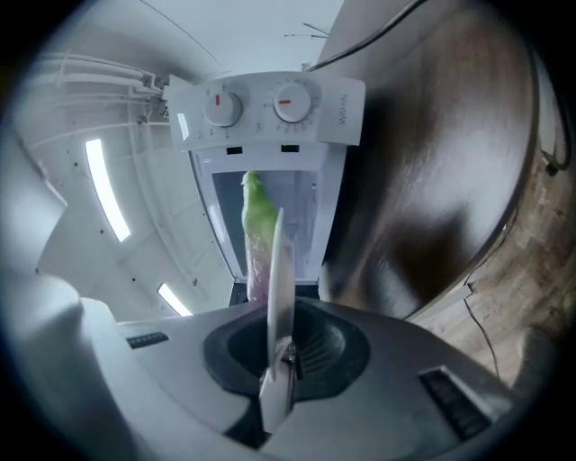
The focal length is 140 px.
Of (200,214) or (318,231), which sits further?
(200,214)

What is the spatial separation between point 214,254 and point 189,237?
4.131 ft

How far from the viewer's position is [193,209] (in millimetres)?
3206

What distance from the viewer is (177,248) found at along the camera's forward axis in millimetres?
2674

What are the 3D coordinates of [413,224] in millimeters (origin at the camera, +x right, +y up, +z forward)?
(101, 3, 88)

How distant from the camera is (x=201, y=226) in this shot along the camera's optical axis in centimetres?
352.3

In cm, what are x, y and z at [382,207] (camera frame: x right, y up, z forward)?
(9.9, 2.1, 12.7)

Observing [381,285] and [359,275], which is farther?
[359,275]

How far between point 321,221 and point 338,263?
0.297ft

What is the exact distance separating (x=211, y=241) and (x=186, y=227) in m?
1.118

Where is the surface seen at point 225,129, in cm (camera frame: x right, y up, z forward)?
(-7.4, 11.5, 13.0)

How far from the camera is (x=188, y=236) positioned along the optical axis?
3043 millimetres

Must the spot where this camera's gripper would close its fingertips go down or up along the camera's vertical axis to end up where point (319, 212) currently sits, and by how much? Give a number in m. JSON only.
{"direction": "up", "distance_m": 0.081}

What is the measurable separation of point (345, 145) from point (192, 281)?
13.997ft

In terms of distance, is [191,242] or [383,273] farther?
[191,242]

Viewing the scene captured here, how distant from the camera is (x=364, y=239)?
0.545ft

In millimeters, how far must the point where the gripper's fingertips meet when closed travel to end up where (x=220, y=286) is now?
4906

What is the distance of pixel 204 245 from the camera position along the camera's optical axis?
369.5 centimetres

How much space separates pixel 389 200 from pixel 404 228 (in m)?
0.033

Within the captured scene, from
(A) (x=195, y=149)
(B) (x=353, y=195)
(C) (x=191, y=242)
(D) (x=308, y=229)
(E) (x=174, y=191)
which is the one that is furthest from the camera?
(C) (x=191, y=242)

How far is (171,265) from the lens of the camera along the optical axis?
249.7cm

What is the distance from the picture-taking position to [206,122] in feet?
0.403

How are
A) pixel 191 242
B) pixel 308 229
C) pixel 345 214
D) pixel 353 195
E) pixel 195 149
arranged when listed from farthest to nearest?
1. pixel 191 242
2. pixel 308 229
3. pixel 345 214
4. pixel 353 195
5. pixel 195 149

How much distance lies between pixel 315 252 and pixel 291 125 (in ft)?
0.798

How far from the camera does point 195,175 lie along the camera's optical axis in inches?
7.36

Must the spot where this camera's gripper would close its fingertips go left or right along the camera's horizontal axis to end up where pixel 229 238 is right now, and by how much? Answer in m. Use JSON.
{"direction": "left", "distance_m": 0.116}

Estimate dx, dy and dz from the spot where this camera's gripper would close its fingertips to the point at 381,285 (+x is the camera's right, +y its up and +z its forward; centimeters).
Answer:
(10.8, -1.1, 2.1)
